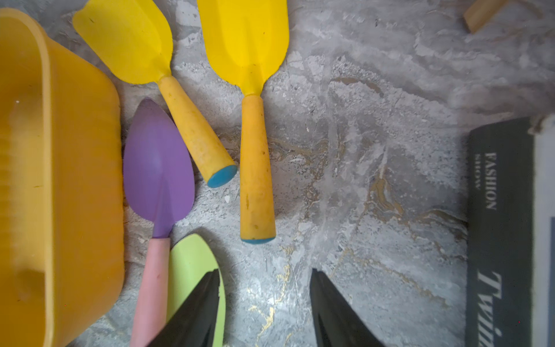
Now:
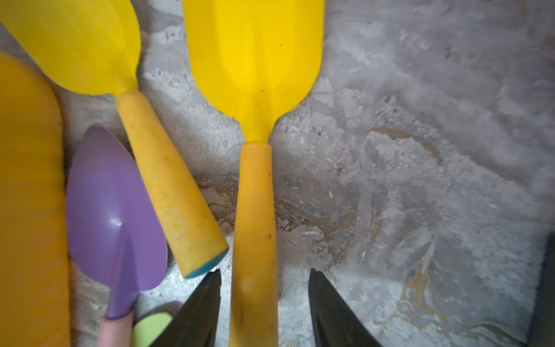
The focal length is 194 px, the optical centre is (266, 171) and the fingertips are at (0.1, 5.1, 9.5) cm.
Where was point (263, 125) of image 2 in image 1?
[256, 85]
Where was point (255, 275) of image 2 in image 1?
[254, 175]
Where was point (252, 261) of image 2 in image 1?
[252, 168]
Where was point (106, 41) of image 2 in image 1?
[149, 49]
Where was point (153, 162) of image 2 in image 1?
[184, 114]
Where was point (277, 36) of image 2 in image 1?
[261, 27]
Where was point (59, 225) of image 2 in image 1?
[119, 178]
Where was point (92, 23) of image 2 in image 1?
[141, 37]
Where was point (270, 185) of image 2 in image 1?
[263, 122]
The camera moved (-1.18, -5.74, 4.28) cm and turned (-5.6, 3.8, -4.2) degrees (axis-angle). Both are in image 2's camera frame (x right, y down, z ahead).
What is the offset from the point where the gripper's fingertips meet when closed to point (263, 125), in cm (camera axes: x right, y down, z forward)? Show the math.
Same point in image 1: (256, 85)
Lens distortion: small, but non-square pixels can throw off triangulation
Estimated depth ≈ 10.7 cm
Right of the camera = (x - centre x) * depth / focal length = (263 - 266) * 10.7 / 194 = -0.2 cm
Down from the camera = (y - centre y) * depth / focal length = (125 - 171) * 10.7 / 194 = -2.5 cm
Offset = (right, down, depth) - fingertips = (-0.2, -2.5, 10.7) - (0.1, 5.1, 9.5) = (-0.3, -7.6, 1.2) cm
Between the fingers? no
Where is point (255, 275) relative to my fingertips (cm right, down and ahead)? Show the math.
Same point in image 1: (254, 175)
Lens distortion: small
Without the rotation = (254, 175) rotated by (5.6, -3.8, 4.2) degrees = (241, 155)
Parallax in y = 155 - 275 = -120 px
Pixels from centre = 155 - 171 = -16 px
Depth = (focal length * move down - pixels from centre * move ahead) / parallax = (194 * (-5.74) - (-16) * 4.28) / (-120) = (-1113.56 - (-68.48)) / (-120) = -1045.08 / (-120) = 8.7 cm
Right of the camera ≈ -0.5 cm
Down from the camera ≈ 4.3 cm
Offset = (right, down, depth) - fingertips = (-0.5, 4.3, 8.7) - (0.1, 5.1, 9.5) = (-0.6, -0.8, -0.8) cm
Between the fingers? maybe
